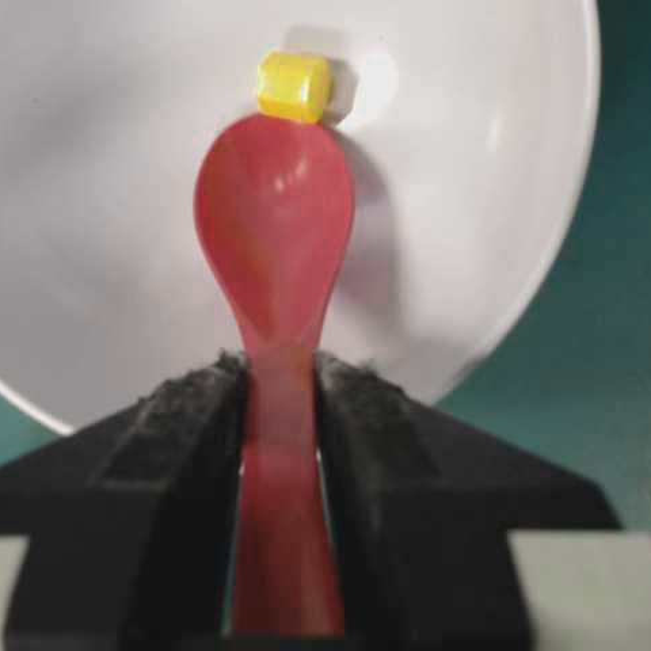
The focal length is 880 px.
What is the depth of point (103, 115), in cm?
22.2
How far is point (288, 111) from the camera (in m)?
0.203
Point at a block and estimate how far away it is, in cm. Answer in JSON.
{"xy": [292, 84], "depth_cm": 20.1}
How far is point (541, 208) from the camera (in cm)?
17.1
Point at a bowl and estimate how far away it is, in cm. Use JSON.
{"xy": [57, 204], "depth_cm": 21.6}
